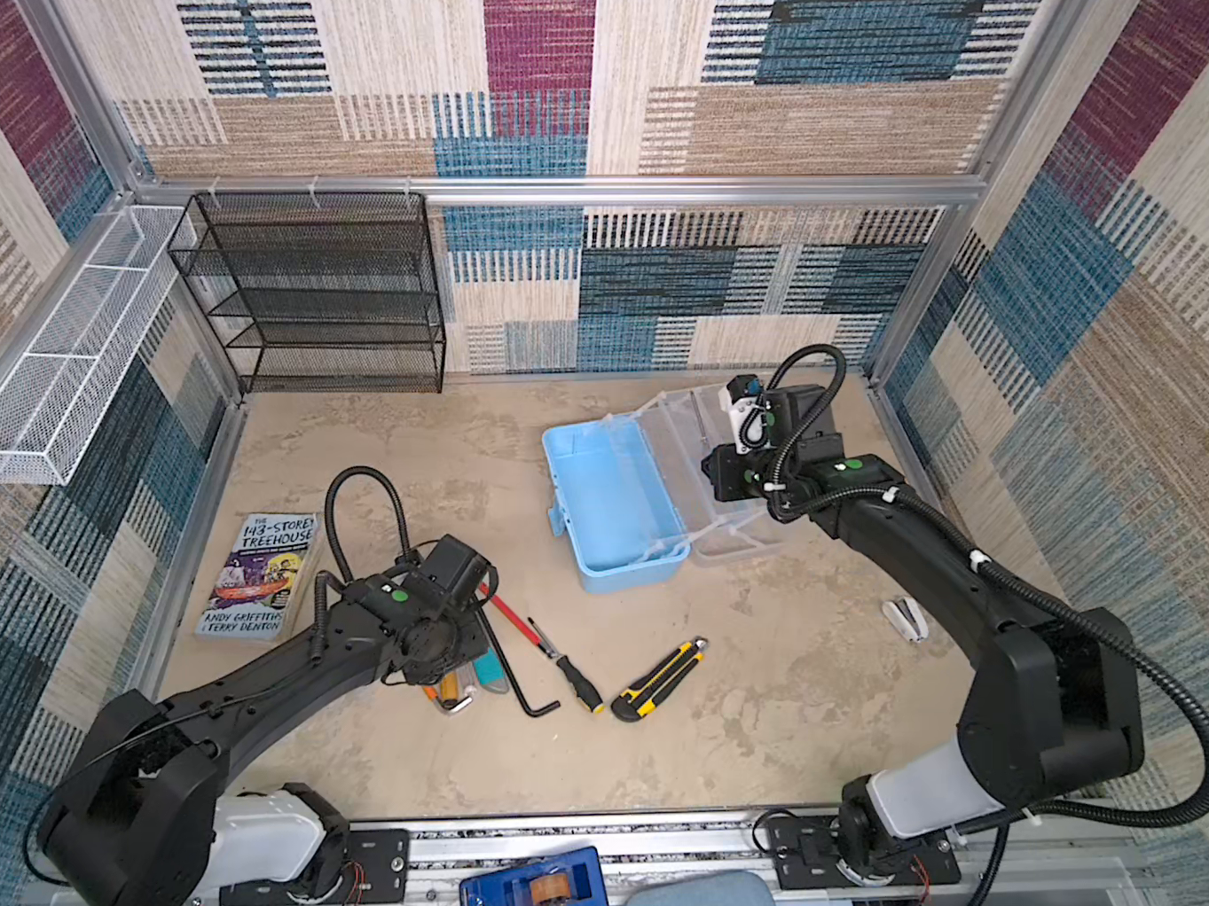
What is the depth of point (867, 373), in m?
1.260
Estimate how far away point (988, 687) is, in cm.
46.0
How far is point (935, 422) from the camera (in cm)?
111.6
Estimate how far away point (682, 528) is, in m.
0.944
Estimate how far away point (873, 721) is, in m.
0.849
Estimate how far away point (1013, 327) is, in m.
0.924
